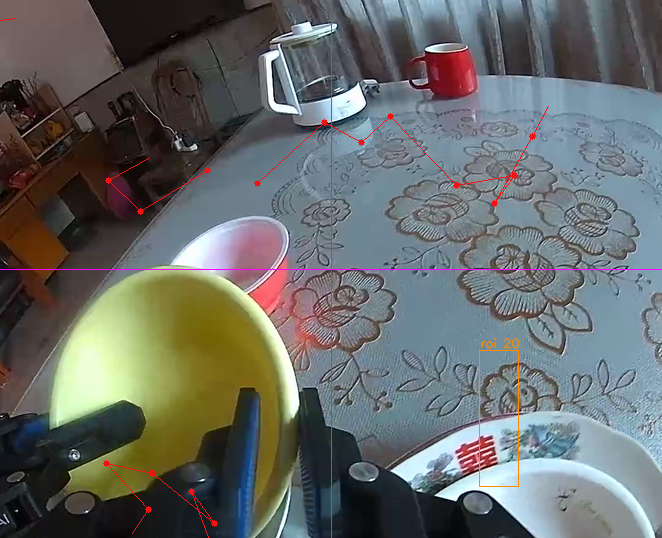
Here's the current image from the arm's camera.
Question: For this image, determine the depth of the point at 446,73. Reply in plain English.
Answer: About 56.8cm.

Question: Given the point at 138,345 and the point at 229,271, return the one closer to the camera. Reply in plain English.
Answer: The point at 138,345 is closer.

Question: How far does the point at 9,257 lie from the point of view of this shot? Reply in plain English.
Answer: Somewhere near 183.8cm.

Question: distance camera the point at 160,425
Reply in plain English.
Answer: I'd estimate 14.3cm.

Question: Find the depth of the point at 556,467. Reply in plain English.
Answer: The depth is 14.1cm.

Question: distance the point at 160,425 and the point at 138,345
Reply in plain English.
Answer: The distance is about 3.8cm.

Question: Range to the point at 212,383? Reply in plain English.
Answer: Close to 14.5cm.

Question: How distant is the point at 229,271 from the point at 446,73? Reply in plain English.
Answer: 50.4cm or so.

